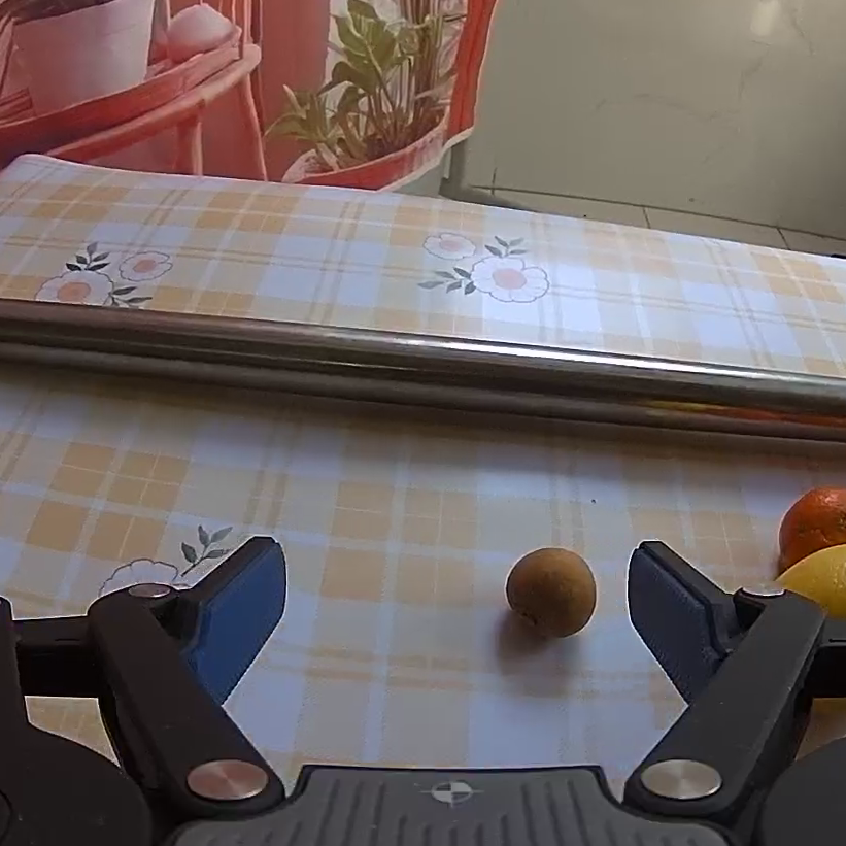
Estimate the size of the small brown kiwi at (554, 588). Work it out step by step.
True span ≈ 2.6 cm
Opposite edges: (527, 621), (581, 557)
Span in pixels = √((581 − 527)² + (621 − 557)²) = 84 px
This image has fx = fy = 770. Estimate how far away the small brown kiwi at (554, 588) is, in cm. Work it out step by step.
Distance = focal length × true span / span in pixels = 770 × 2.6 / 84 = 23.8 cm
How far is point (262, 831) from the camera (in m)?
0.05
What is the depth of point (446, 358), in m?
0.29
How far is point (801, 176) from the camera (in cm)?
139.8
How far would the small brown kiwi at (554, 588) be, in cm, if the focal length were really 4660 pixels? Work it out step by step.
Distance = focal length × true span / span in pixels = 4660 × 2.6 / 84 = 144.2 cm
